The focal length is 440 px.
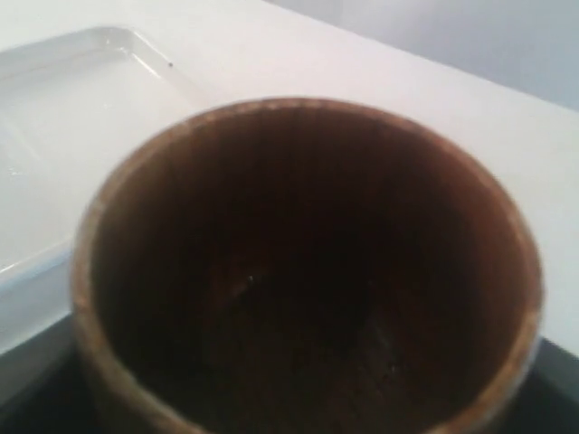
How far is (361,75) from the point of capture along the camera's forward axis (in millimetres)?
293

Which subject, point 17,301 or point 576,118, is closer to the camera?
point 17,301

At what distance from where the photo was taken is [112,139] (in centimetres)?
23.5

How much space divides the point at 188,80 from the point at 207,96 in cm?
2.3

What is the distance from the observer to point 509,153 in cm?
23.6

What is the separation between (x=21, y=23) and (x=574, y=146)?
0.377 metres

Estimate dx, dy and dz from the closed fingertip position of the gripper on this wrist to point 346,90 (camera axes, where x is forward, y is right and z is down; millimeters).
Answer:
(158, 35, -99)

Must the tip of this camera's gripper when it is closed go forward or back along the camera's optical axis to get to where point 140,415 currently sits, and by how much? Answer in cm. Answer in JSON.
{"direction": "back", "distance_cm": 6.4}

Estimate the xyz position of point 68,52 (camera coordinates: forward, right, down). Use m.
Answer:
(0.301, -0.147, -0.096)

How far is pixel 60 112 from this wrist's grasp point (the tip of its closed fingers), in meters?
0.202

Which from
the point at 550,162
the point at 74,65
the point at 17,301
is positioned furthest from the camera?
the point at 74,65

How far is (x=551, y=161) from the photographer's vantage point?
0.232 meters

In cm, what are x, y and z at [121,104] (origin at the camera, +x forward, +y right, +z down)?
(25.9, -9.6, -5.3)

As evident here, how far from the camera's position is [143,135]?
23.9 cm

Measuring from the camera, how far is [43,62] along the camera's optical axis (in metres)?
0.291

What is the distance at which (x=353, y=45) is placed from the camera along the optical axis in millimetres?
324

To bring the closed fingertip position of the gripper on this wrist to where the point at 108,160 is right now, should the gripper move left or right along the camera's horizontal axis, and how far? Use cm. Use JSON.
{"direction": "left", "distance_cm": 9.1}

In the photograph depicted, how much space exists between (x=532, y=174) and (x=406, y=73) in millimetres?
109

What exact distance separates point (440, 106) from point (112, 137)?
0.188 m

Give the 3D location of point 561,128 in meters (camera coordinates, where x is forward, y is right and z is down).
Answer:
(0.254, 0.154, -0.038)

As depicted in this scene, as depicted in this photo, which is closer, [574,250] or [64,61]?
[574,250]

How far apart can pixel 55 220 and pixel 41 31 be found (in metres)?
0.199

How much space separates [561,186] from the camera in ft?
0.715

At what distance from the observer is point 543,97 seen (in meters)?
0.292

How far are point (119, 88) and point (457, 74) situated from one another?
0.216 meters

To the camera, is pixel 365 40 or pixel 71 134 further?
pixel 365 40

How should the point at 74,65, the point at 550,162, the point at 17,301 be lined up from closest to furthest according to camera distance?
the point at 17,301 < the point at 550,162 < the point at 74,65
